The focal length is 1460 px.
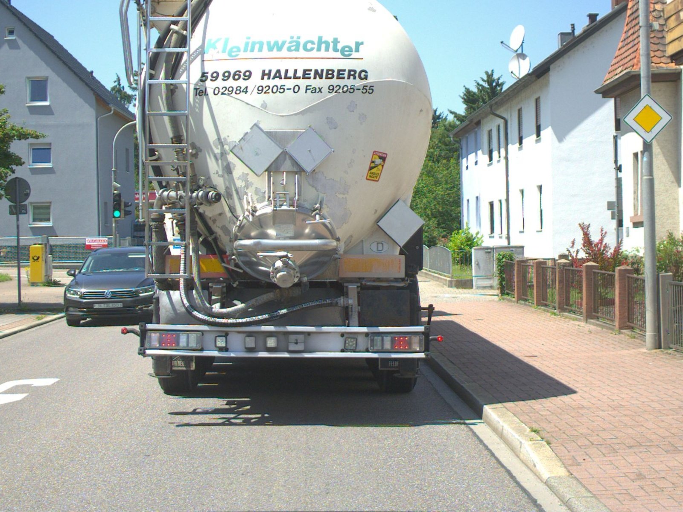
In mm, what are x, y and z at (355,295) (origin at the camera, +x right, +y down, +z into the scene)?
(113, 326, 12097)

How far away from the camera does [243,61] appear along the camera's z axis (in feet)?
37.9

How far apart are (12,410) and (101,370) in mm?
4050

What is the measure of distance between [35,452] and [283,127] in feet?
10.3

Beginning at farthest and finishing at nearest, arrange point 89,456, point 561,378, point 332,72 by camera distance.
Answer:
1. point 561,378
2. point 332,72
3. point 89,456

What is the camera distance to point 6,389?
1547 cm

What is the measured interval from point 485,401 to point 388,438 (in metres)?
1.89

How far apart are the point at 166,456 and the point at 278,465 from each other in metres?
0.91

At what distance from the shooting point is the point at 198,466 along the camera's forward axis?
974 cm

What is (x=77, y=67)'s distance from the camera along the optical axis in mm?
67378

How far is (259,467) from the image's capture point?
973 centimetres

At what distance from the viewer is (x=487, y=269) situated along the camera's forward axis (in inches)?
1656

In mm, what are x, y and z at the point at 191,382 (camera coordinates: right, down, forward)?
(-1416, 1192, 13828)

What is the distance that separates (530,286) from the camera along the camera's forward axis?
1121 inches

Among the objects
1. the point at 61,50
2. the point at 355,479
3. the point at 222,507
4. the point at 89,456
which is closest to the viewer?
the point at 222,507

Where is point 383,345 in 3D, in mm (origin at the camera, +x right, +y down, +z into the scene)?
(328, 701, 11518)

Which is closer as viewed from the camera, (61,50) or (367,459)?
(367,459)

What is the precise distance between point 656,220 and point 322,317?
56.8ft

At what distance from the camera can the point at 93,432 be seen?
37.7 ft

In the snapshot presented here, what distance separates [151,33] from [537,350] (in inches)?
299

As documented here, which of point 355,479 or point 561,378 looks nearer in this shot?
point 355,479

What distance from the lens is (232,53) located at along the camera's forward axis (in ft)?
38.2

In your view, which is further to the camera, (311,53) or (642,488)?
(311,53)
